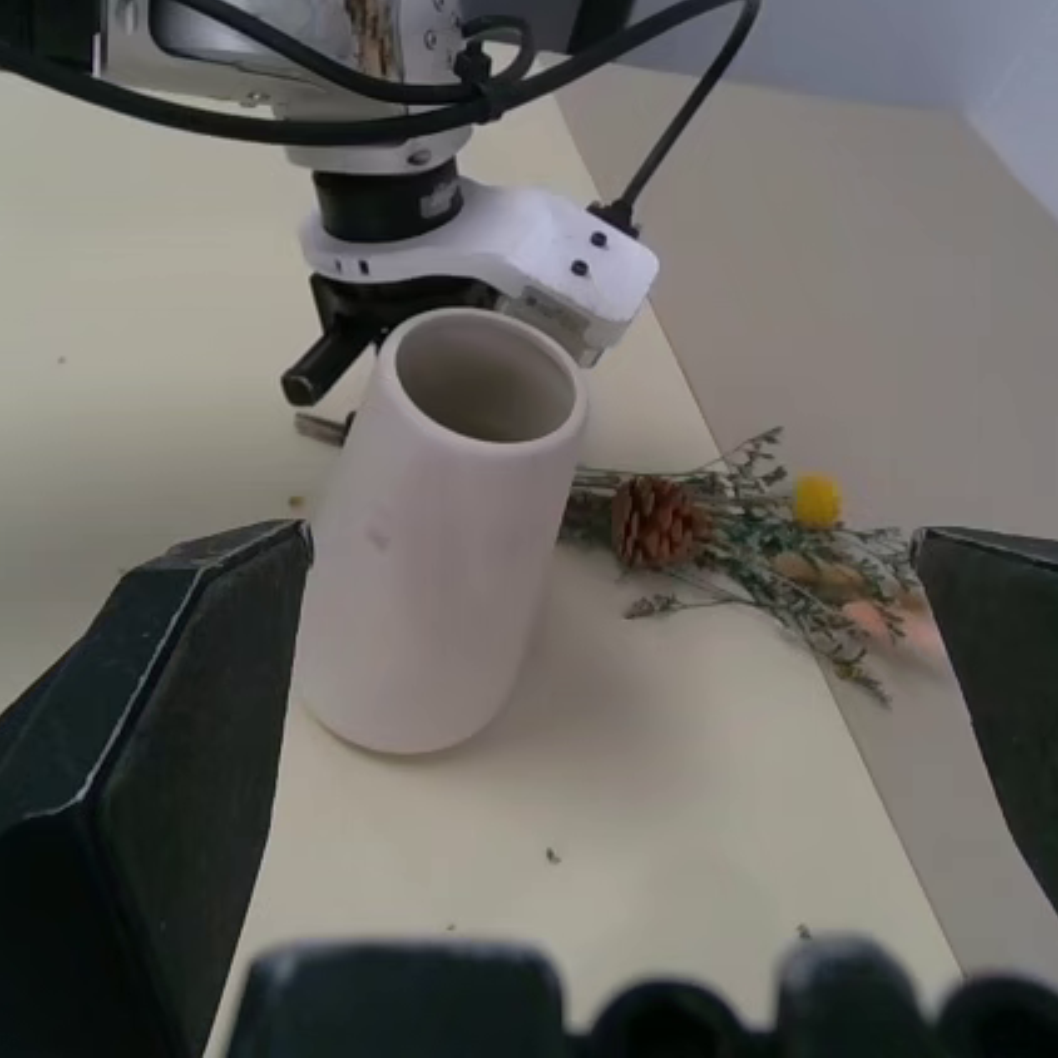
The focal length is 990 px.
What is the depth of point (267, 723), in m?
0.089
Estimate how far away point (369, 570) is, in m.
0.288
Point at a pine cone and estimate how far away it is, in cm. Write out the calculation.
Position in the image: (660, 525)
Endpoints: (661, 480), (661, 565)
Size in the image = 565 - 480 = 85 px
True size ~ 3.6 cm
Distance = focal length * true size / size in the image = 990 * 3.6 / 85 = 41.9 cm
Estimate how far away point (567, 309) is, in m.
0.313
